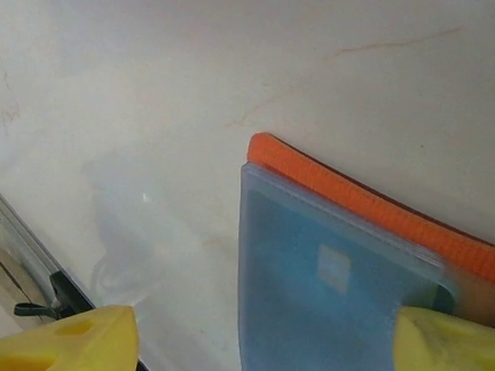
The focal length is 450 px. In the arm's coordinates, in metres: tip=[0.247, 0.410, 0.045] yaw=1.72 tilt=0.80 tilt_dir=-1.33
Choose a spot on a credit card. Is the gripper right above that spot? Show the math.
Credit card: pixel (327, 321)
Spot straight below the gripper: (336, 273)
Offset right in the image ≈ -0.002 m
Offset up in the image ≈ -0.017 m
Image right, in the arm's axes = (cos(yaw), sin(yaw)) = (cos(1.72), sin(1.72)) = (-0.149, 0.989)
Image up, in the arm's axes = (-sin(yaw), cos(yaw)) = (-0.989, -0.149)
Move = offset right × image right + offset up × image up = -0.002 × (-0.149, 0.989) + (-0.017) × (-0.989, -0.149) = (0.017, 0.001) m
New position = tip + move = (0.247, 0.410) + (0.017, 0.001) = (0.264, 0.411) m
Distance to move = √(0.017² + 0.001²) = 0.017 m
Lined up (within 0.02 m)? 0.017 < 0.02, so yes
